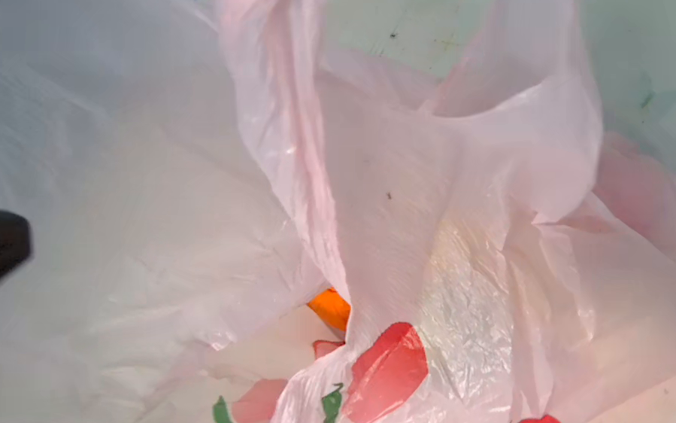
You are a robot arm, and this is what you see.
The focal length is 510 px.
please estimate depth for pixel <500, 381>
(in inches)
9.0 inches
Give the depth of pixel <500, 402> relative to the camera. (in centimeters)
23.3 centimeters
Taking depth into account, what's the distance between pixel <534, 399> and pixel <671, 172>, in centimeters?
23.5 centimeters
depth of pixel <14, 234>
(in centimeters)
18.0 centimeters
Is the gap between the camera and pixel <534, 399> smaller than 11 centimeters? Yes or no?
no
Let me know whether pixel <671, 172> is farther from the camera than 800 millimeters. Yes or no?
no
